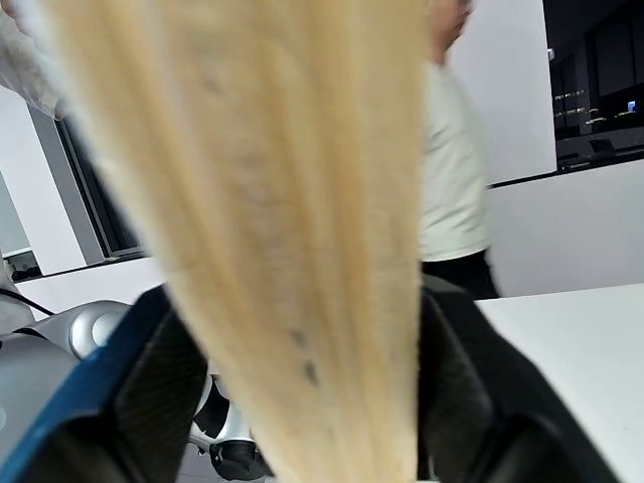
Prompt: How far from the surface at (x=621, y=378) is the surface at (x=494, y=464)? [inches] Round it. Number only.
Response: 23

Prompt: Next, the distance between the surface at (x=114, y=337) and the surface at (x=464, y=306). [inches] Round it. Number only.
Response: 3

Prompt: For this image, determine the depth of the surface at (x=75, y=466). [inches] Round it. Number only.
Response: 2

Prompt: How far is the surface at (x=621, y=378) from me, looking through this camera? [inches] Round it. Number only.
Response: 17

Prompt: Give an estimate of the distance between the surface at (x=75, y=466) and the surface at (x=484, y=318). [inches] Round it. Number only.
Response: 3

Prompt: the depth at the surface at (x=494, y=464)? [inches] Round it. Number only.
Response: 2

